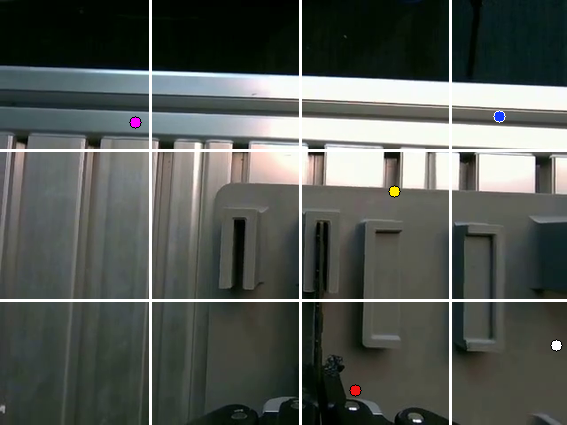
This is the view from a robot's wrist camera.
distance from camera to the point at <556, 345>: 17 centimetres.
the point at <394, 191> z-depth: 18 centimetres.
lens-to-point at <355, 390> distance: 17 centimetres.
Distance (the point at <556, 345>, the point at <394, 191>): 11 centimetres.
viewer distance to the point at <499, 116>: 18 centimetres.
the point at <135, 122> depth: 18 centimetres.
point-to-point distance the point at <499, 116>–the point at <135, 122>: 19 centimetres.
